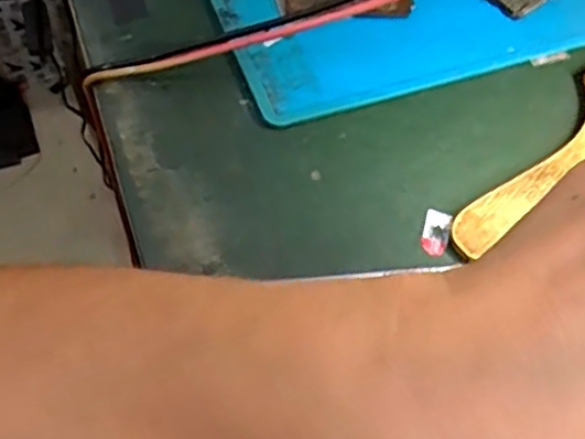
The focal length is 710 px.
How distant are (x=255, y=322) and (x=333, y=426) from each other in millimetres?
35

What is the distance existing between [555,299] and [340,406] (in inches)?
2.05

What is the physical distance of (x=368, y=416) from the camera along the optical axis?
157 millimetres

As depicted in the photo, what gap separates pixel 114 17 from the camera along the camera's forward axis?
1.092 feet

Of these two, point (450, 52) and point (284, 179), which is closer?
point (284, 179)

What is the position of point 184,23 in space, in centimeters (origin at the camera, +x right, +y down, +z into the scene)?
(-5.2, -9.4, 33.6)

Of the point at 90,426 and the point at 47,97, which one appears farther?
the point at 47,97

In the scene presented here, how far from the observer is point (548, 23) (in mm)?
347

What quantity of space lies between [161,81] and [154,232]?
0.07 m

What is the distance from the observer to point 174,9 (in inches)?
13.25

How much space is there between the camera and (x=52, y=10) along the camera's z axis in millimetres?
1031

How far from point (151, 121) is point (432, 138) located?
12.5 cm

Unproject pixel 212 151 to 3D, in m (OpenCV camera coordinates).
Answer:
(-0.034, -0.029, 0.299)

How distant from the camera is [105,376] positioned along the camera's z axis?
19.4 centimetres

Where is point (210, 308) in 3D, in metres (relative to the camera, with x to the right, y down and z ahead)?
(-0.022, 0.024, 0.191)

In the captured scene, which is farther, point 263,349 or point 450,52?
point 450,52

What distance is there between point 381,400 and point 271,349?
0.03 m

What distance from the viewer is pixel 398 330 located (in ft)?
0.54

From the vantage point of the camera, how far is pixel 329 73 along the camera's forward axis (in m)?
0.33

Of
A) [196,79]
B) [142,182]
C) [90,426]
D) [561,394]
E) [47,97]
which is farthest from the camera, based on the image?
[47,97]

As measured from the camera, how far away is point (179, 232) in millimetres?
282

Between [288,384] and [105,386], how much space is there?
0.186ft

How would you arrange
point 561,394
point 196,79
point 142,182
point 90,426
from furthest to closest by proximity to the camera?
point 196,79 → point 142,182 → point 90,426 → point 561,394
